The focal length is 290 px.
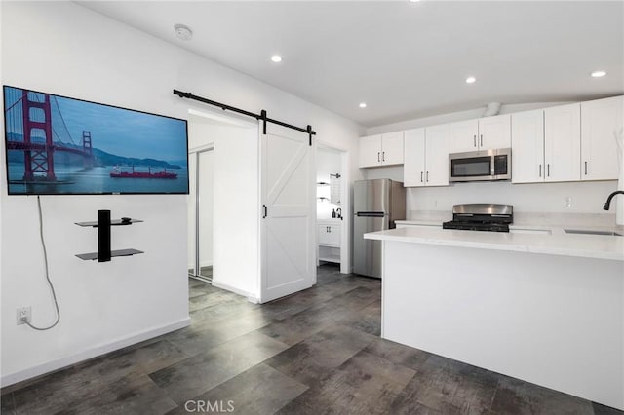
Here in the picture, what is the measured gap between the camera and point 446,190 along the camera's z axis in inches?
190

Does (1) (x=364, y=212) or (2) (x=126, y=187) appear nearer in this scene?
(2) (x=126, y=187)

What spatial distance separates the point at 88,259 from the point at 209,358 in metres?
1.18

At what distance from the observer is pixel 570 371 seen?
1.86 metres

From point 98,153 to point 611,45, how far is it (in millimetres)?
4538

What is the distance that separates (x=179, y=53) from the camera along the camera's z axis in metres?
2.79

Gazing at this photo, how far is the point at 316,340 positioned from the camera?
258 centimetres

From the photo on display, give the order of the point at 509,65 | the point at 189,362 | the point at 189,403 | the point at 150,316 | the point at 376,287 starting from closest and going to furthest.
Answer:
the point at 189,403 → the point at 189,362 → the point at 150,316 → the point at 509,65 → the point at 376,287

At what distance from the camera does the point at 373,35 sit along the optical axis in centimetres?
258

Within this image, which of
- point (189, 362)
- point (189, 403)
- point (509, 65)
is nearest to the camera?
point (189, 403)

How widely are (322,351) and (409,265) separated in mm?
1038

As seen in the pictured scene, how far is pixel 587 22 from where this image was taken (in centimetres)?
236

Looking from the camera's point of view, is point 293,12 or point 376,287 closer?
point 293,12

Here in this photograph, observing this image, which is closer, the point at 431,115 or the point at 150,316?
the point at 150,316

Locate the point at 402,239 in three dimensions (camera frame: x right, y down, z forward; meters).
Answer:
(0.70, 0.25, 2.25)

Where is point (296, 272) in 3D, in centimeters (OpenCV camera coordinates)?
(-21, 91, 402)

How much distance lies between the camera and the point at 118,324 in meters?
2.41

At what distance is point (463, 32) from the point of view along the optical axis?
252 centimetres

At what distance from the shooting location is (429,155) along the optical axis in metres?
4.64

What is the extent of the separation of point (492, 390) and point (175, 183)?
9.47 ft

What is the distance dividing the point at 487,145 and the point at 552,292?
9.31 ft

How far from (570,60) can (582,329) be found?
8.91 feet

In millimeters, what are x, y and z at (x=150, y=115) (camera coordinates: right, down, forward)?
(-1361, -777, 2432)
